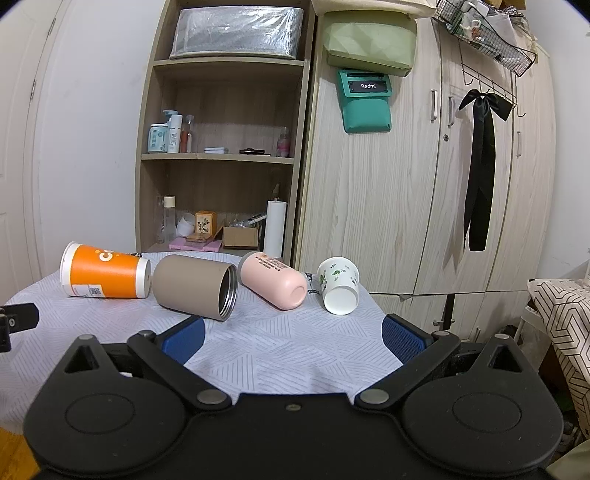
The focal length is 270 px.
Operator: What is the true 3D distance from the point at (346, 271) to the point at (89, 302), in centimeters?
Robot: Just about 40 cm.
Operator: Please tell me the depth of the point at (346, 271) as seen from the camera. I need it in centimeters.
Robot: 42 cm from the camera.
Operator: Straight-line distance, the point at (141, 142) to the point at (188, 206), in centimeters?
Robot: Estimated: 36 cm.
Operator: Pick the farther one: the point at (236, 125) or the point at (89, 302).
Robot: My answer is the point at (236, 125).
